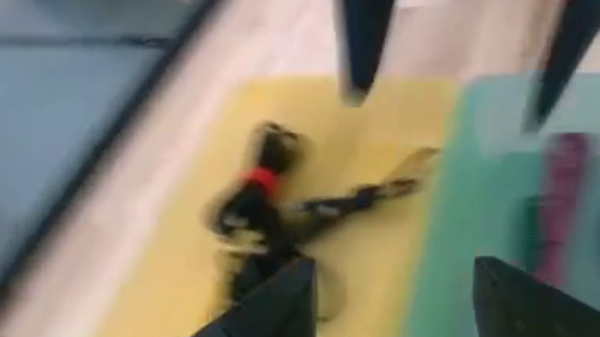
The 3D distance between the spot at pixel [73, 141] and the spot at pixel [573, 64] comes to 2.468 metres.
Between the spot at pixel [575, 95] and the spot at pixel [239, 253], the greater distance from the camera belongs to the spot at pixel [239, 253].
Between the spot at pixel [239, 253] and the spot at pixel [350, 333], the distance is 0.101 metres.
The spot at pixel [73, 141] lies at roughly 2.365 metres from the camera.
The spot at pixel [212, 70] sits 0.583 metres from the camera.
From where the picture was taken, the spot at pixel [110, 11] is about 3.052 metres away.
